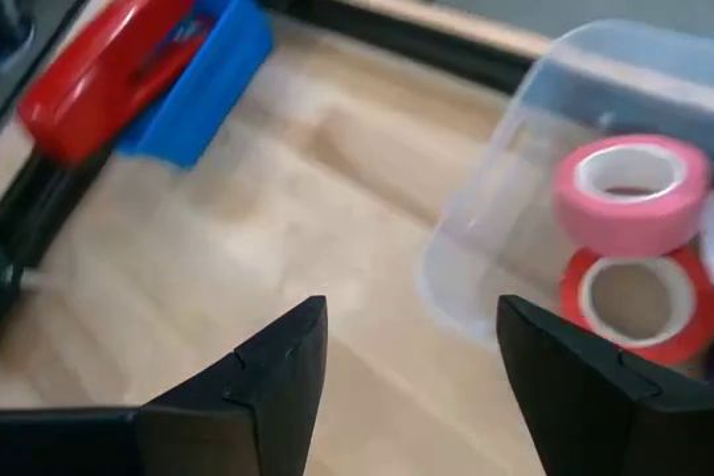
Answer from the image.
Would rotating the camera to the left push the red stapler at (106, 66) further from the centre of view? Return JSON.
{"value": "no"}
If you faced the camera, which of your ears, left or right, would be nearer to the red stapler at (106, 66)? Return JSON.
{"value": "right"}
Suppose a fan blew on the blue bin at (205, 82) from the side that faces away from the centre of the picture. Which way would it get pushed, left or right? Return JSON.
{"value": "right"}
